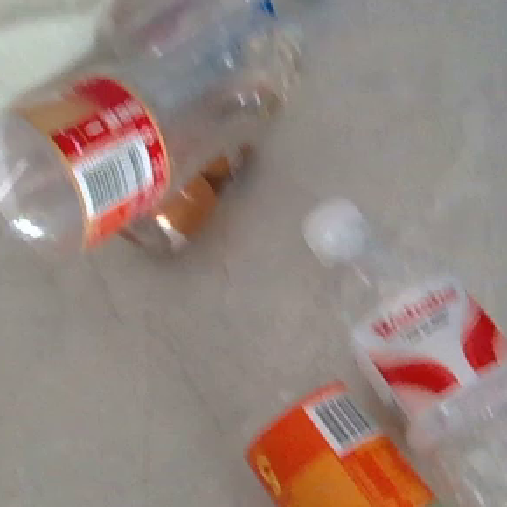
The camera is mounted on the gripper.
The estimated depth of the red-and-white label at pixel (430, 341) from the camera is 29.0 centimetres.
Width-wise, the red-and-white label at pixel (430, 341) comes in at 5.5 centimetres.
